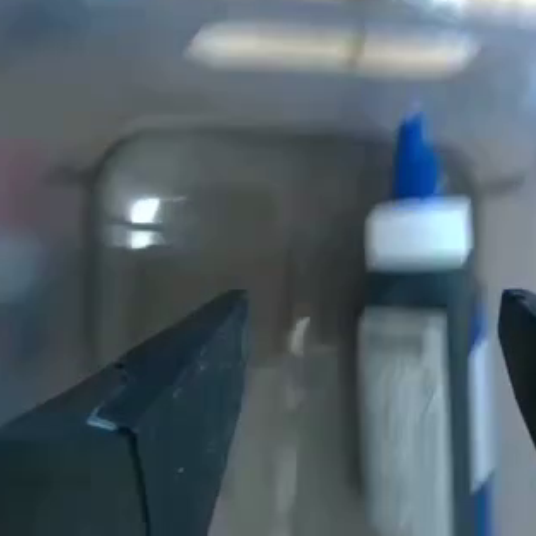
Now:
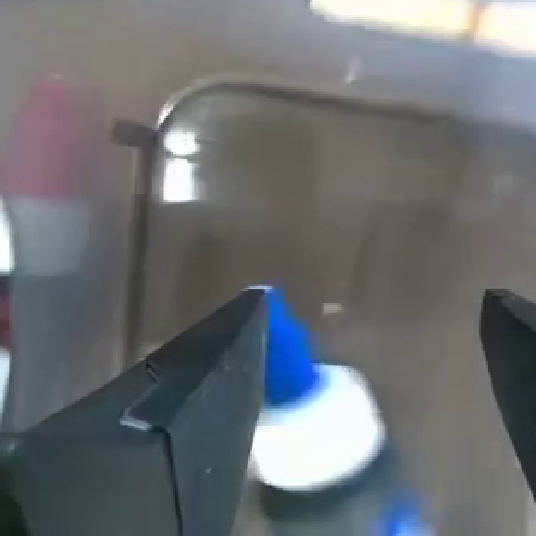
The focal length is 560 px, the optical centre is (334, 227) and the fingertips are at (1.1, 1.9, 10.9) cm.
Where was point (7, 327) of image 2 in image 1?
out of view
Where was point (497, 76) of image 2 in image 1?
[383, 94]
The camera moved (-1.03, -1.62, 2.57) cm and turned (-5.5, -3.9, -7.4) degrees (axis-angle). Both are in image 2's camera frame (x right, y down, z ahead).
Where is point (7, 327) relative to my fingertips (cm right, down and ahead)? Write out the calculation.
Match in image 1: out of view, so can't triangulate
Estimated depth ≈ 11.0 cm
Right of the camera = (x - centre x) · depth / focal length = (7 - 334) · 11.0 / 560 = -6.4 cm
Down from the camera = (y - centre y) · depth / focal length = (327 - 227) · 11.0 / 560 = 2.0 cm
Offset = (right, down, depth) - fingertips = (-6.4, 2.0, 11.0) - (1.1, 1.9, 10.9) = (-7.5, 0.1, 0.1) cm
Would closing now pinch that exact spot? no
